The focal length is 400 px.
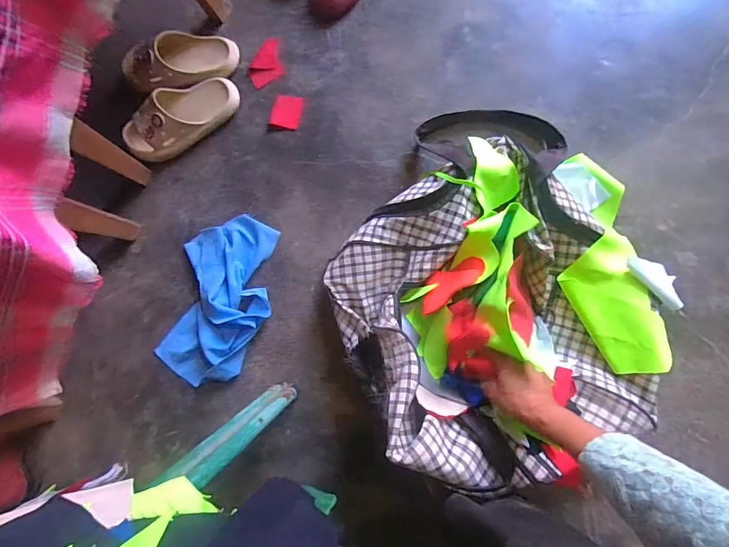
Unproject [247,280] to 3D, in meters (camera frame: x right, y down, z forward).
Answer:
(-0.202, 0.013, 0.700)

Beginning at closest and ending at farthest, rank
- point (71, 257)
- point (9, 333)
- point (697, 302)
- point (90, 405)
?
1. point (71, 257)
2. point (9, 333)
3. point (697, 302)
4. point (90, 405)

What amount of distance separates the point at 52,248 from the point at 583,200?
72.1 centimetres

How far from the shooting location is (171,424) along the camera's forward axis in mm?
668

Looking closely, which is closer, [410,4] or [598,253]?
[598,253]

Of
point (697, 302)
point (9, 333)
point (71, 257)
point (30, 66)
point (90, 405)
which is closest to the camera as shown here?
point (30, 66)

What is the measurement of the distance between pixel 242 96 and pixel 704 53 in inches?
30.94

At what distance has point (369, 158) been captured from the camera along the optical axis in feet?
2.322

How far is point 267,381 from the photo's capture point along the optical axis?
2.221ft

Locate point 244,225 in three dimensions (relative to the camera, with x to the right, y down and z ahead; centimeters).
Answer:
(-21.1, -8.4, 71.0)

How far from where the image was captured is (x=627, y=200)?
0.638 metres

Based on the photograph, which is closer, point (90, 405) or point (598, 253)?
point (598, 253)

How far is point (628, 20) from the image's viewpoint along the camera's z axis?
0.687 meters

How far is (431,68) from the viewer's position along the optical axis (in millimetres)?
703

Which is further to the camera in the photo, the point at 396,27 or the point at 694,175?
the point at 396,27

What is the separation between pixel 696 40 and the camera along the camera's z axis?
665 millimetres

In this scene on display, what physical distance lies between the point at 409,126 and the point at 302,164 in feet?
0.651

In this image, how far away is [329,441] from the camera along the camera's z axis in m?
0.669

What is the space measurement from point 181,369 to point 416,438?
1.399ft

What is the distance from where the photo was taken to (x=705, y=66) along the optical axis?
0.654 metres

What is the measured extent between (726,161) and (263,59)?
0.795 metres

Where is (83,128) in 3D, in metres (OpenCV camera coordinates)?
(-0.399, -0.205, 0.572)

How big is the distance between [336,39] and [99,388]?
0.757 metres
